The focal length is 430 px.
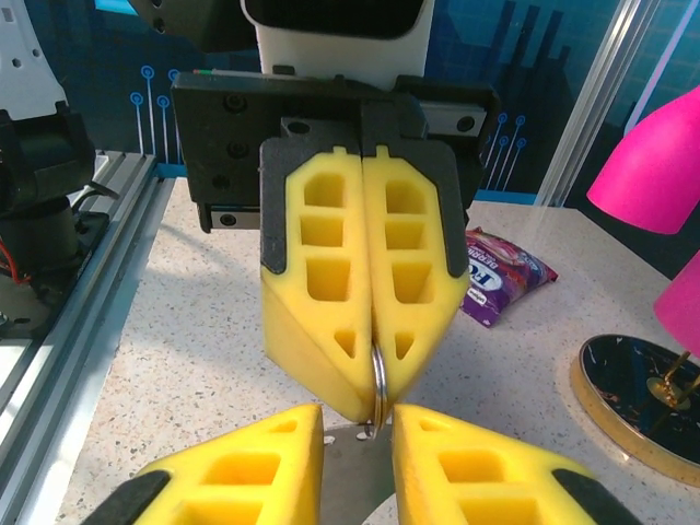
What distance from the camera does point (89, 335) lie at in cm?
36.3

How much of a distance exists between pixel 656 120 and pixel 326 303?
389mm

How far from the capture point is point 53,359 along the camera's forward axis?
32.9 cm

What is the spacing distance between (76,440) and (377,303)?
0.932 ft

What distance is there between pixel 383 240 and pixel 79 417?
298mm

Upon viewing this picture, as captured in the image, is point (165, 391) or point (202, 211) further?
point (165, 391)

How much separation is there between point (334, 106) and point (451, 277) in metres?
0.060

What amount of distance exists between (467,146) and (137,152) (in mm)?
667

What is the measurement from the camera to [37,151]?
1.056ft

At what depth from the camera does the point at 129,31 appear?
586mm

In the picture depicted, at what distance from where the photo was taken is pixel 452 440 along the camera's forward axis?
7.3 centimetres

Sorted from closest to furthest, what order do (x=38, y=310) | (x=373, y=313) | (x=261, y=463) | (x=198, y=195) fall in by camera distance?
(x=261, y=463), (x=373, y=313), (x=198, y=195), (x=38, y=310)

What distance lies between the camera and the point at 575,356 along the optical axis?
43.5 centimetres

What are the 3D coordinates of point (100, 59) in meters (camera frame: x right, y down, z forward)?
(-0.356, -0.294, 0.600)

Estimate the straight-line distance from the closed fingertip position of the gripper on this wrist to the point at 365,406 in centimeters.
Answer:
0.5

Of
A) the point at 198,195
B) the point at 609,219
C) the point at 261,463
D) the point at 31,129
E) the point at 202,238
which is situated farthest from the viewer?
the point at 609,219

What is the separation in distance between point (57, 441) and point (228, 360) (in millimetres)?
124

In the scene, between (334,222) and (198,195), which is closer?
(334,222)

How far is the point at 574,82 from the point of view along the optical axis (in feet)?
2.425

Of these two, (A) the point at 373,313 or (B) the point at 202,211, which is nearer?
(A) the point at 373,313

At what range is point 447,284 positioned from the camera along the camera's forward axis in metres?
0.103

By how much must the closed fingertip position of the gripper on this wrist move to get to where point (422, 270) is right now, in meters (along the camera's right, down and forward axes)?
(0.016, -0.034, 0.012)

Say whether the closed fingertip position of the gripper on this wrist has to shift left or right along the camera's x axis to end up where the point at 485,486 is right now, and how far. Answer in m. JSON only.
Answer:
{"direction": "right", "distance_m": 0.017}

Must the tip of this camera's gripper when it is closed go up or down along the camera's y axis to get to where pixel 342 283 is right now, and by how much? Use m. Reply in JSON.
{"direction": "up", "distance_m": 0.031}

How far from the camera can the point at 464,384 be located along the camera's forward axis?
1.238 feet

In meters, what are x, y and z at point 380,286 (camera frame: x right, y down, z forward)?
(0.007, 0.004, 0.100)

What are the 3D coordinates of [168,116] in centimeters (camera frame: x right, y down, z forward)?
(-28.1, -23.2, 65.6)
